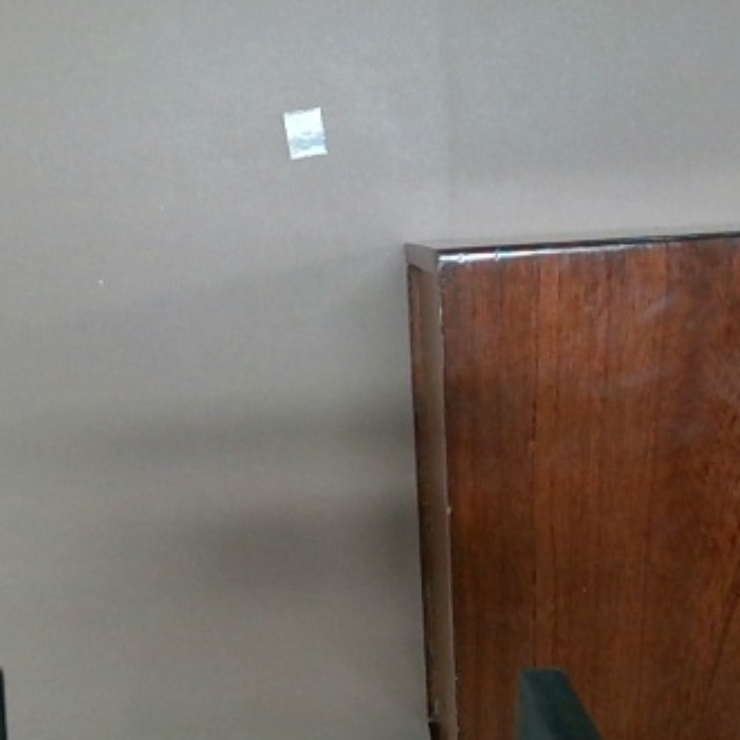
Question: Please find the distance between the small white scrap at (303,124) and the gripper's fingertips. Use inches. Return JSON.
Answer: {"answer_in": 18}

